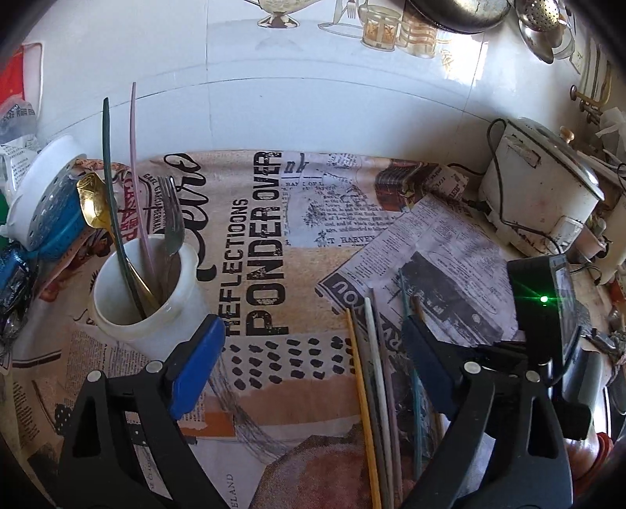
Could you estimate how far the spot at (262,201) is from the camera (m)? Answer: Roughly 0.347 m from the viewpoint.
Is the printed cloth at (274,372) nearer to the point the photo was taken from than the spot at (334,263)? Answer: yes
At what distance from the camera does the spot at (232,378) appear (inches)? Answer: It's about 7.2 in away.
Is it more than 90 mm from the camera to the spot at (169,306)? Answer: yes
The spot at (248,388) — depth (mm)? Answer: The depth is 179 mm.
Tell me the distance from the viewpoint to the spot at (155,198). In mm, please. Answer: It's roughly 334 mm from the lens.
